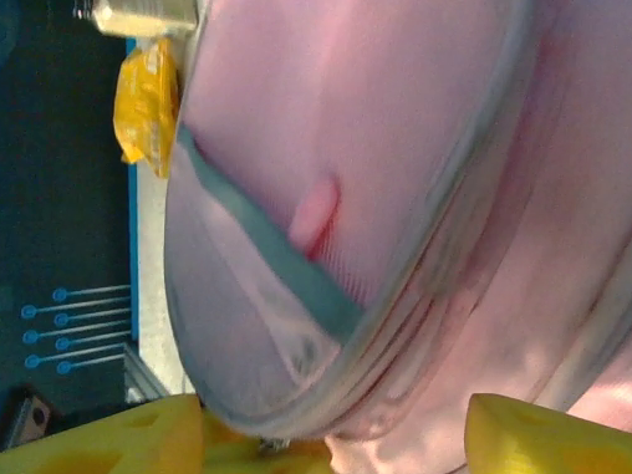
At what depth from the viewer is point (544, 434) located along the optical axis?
0.07 m

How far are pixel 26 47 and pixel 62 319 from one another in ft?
1.19

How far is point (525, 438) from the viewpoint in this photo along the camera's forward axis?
70 mm

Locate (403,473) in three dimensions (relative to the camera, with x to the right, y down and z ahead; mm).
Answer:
(25, 66, 135)

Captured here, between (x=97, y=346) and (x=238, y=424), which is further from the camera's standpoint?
(x=97, y=346)

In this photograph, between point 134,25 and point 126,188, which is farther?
point 126,188

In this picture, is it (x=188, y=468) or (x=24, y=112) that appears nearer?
(x=188, y=468)

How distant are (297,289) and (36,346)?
0.69m

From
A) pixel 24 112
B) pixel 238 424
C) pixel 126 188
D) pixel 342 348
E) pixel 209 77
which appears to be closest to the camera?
pixel 342 348

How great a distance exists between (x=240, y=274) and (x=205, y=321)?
23 mm

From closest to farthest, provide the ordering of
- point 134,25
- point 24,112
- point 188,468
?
1. point 188,468
2. point 134,25
3. point 24,112

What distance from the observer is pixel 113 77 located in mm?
675

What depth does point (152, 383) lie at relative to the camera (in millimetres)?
661

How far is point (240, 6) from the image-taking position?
217mm

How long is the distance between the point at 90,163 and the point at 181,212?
21.53 inches

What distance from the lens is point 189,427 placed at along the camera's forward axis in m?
0.09

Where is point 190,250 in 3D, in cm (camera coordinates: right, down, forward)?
(-4.8, 0.5, 18.8)

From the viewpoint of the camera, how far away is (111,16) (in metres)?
0.42

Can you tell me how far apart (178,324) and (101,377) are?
660 millimetres

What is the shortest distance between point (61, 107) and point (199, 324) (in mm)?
598

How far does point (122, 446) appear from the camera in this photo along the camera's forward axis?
0.235 ft

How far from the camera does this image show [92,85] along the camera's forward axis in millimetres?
661

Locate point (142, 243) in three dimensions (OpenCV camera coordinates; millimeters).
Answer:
(-229, 8, 647)
